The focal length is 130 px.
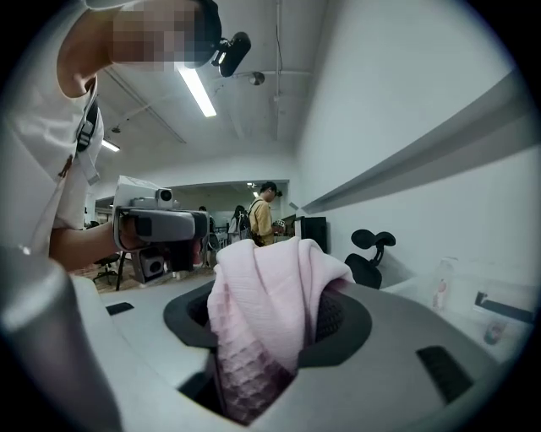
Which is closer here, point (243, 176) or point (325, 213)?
point (325, 213)

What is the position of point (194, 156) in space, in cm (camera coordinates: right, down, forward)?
(-184.6, -143.4, 288.6)

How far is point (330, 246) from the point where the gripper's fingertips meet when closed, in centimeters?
167.9

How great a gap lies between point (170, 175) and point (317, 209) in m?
3.67

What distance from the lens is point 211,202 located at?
547.2 centimetres

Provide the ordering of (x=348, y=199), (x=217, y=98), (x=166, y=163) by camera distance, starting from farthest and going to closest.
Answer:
(x=166, y=163), (x=217, y=98), (x=348, y=199)

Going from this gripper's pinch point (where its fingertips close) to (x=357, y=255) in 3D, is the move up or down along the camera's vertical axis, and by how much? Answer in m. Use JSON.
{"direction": "down", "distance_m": 0.246}

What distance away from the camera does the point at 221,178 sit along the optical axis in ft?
9.19

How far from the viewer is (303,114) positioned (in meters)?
1.81

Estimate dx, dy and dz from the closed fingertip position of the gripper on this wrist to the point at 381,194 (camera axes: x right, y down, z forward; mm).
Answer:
(793, -175, 594)

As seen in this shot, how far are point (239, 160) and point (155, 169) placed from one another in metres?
2.66

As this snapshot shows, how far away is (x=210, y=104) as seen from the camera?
139.0 centimetres

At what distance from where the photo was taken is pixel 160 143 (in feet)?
9.28

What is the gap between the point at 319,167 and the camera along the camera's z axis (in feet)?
4.78

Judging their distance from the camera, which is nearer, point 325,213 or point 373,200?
point 373,200

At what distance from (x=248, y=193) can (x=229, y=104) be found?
3832mm

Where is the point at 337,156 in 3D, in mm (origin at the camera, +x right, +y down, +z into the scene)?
(631, -498, 1004)

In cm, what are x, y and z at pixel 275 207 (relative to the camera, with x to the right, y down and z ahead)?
(42.1, -19.7, 587.5)

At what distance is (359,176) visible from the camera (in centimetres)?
76.8

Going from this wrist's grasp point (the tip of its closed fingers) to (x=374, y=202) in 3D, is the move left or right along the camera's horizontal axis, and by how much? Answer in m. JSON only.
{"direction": "right", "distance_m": 0.796}

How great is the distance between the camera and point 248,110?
6.628 feet

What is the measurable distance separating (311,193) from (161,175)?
12.658ft

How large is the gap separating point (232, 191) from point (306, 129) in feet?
14.12

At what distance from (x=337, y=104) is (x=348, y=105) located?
0.19 m

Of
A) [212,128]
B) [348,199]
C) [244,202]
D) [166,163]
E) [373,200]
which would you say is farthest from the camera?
[244,202]

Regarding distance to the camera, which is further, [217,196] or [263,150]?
[217,196]

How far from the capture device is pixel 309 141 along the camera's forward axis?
1.69 m
